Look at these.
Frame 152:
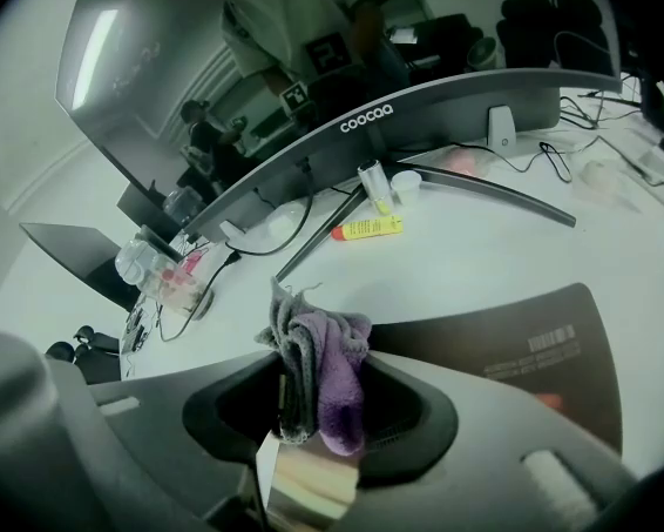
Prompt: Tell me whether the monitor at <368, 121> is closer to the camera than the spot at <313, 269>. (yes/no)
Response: Yes

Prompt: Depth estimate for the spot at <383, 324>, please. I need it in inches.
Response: 5.2 inches

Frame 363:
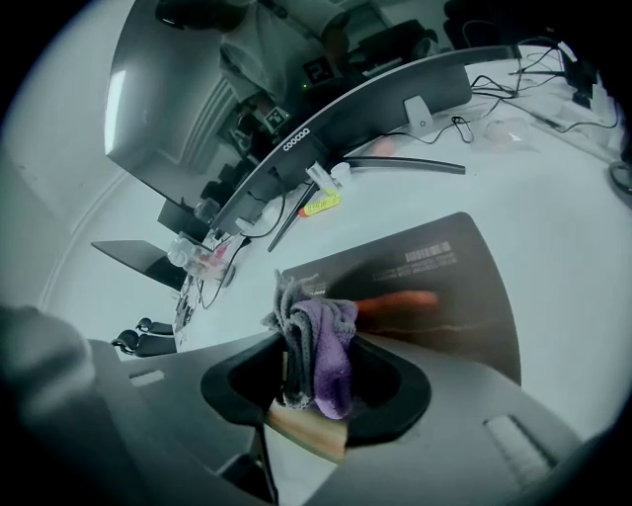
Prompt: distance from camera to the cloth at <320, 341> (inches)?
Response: 3.5 inches

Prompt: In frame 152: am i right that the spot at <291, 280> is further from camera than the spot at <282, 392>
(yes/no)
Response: Yes

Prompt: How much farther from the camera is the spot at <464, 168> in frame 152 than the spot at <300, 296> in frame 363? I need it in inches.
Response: 2.5 inches

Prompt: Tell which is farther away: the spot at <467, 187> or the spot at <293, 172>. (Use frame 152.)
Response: The spot at <293, 172>

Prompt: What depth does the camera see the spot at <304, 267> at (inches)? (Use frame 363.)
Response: 7.9 inches

